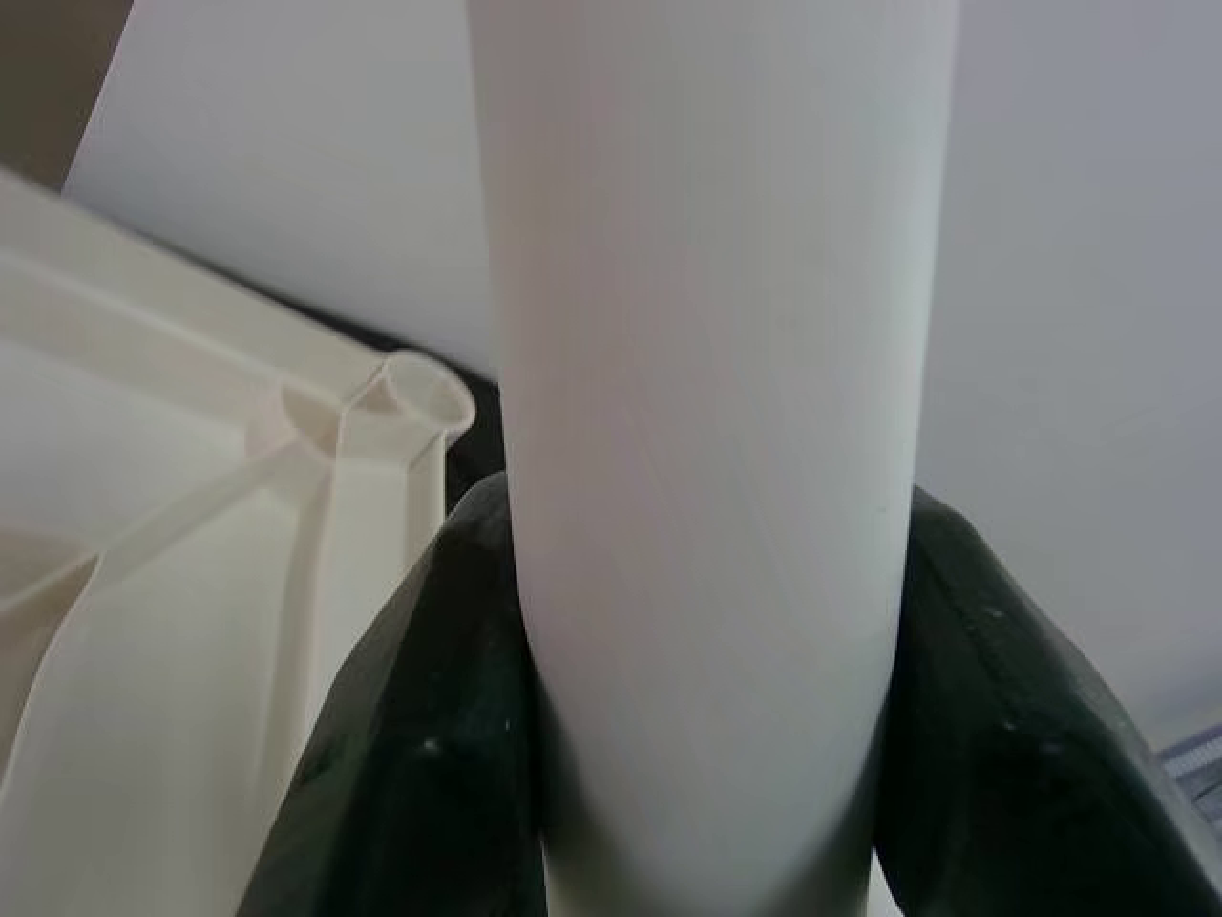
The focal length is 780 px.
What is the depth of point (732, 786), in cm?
6.0
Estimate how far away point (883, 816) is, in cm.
6.4
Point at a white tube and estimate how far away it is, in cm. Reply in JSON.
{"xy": [715, 170], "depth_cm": 5.4}
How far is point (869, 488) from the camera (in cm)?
5.8
